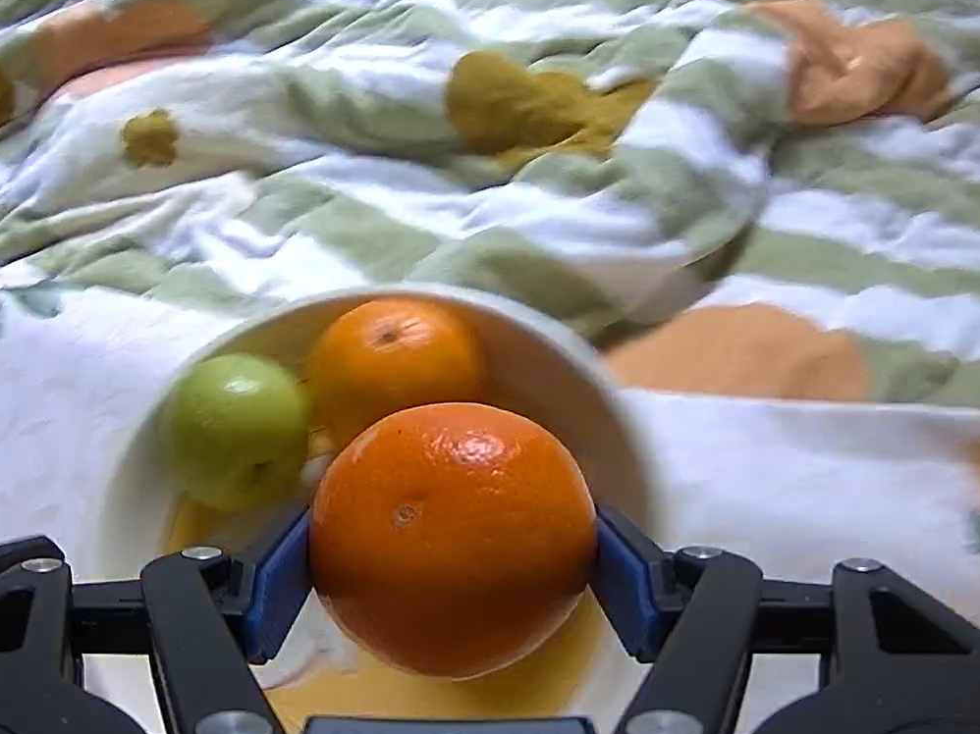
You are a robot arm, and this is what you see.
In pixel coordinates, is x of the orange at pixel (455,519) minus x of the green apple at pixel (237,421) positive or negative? positive
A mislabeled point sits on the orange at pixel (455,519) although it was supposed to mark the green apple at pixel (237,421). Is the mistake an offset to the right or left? right
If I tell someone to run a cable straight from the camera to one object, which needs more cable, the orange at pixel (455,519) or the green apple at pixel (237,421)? the green apple
